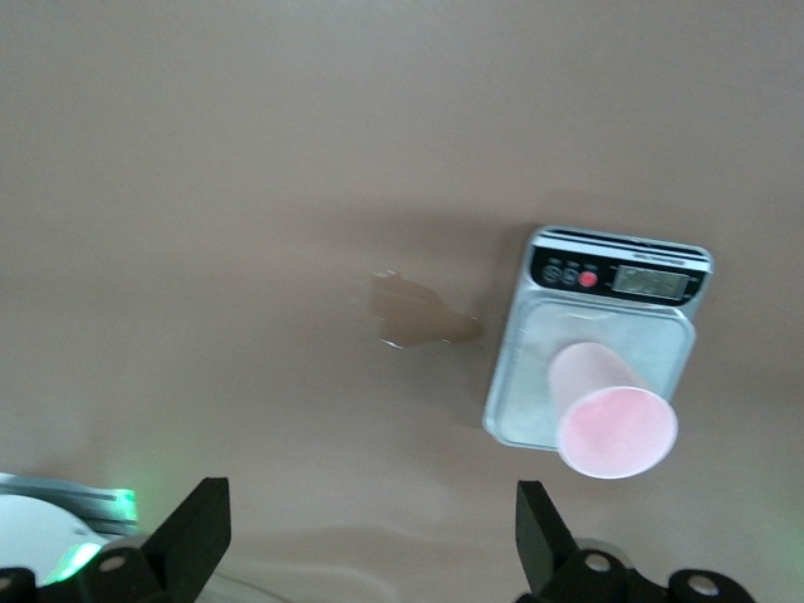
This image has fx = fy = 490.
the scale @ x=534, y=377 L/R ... right
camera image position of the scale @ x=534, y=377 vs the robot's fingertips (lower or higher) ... higher
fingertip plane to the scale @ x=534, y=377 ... 243mm
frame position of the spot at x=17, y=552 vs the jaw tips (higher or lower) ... lower
